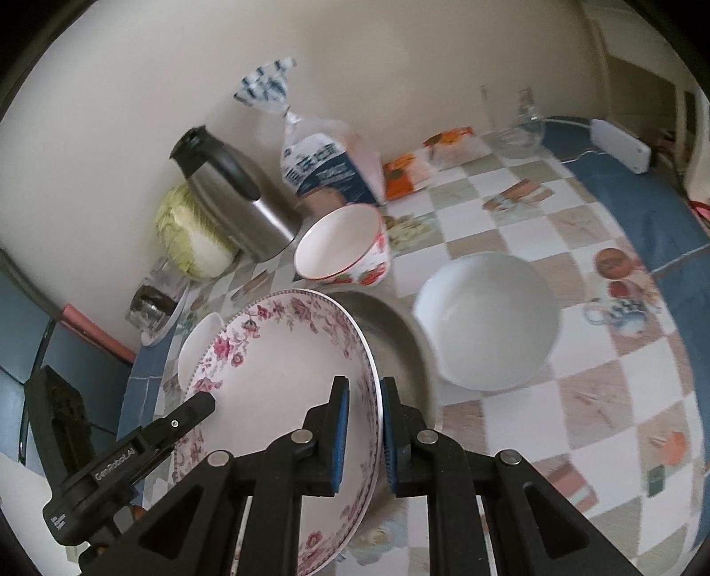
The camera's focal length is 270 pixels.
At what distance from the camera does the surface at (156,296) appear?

Approximately 20.4 in.

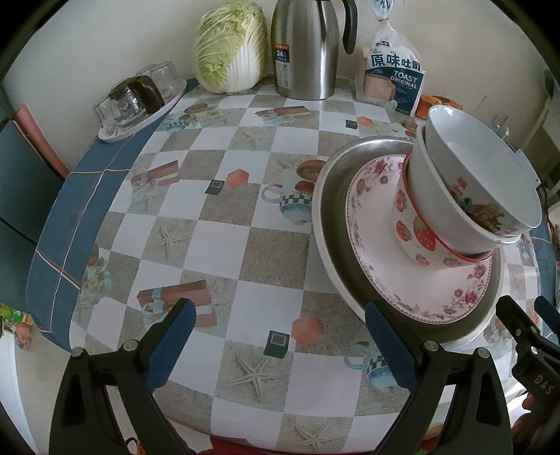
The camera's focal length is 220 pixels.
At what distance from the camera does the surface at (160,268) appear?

Approximately 8.8 in.

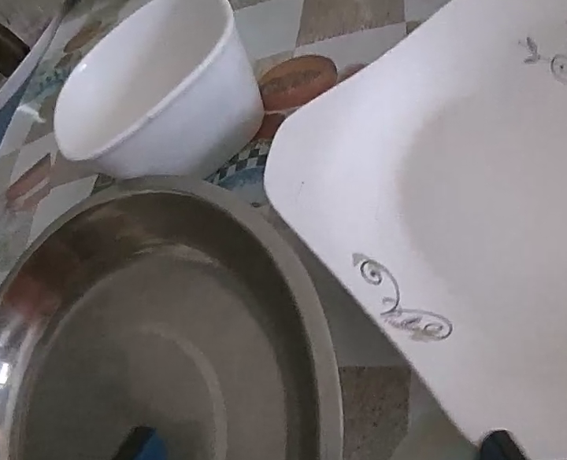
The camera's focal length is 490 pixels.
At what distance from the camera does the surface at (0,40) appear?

Approximately 17.5 in.

